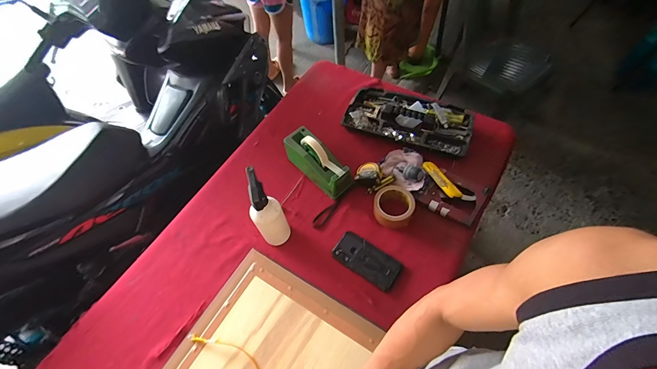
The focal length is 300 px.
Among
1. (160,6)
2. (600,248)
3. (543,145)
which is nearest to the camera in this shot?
(600,248)

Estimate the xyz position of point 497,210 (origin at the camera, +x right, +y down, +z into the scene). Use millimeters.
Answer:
(894, 135, 1612)

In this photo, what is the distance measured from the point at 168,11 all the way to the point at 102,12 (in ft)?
0.660

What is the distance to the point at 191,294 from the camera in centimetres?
75.1

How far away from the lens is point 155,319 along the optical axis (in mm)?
726

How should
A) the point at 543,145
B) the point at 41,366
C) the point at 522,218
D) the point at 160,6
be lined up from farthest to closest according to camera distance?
1. the point at 543,145
2. the point at 522,218
3. the point at 160,6
4. the point at 41,366

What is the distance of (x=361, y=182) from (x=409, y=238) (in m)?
0.194

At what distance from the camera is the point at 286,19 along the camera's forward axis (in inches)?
65.49

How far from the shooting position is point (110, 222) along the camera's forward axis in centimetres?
98.5

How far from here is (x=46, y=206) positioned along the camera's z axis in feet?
2.793

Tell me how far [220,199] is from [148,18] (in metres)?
0.680

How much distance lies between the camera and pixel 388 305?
683mm

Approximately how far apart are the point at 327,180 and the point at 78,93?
7.886ft

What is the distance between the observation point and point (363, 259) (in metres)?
0.736

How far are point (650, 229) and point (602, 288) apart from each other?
1.972m

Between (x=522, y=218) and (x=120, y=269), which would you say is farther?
(x=522, y=218)

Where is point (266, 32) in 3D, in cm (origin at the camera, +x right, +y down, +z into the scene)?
(-37.5, -91.6, 183.2)

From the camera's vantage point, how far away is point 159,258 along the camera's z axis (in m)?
0.813

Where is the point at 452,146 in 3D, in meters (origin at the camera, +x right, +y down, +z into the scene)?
(0.358, -0.109, 0.880)

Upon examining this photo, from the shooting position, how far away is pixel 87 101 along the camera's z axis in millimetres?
2195

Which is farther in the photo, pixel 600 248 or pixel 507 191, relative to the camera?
pixel 507 191

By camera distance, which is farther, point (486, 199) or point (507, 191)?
point (507, 191)

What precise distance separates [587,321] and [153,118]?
136.8 centimetres
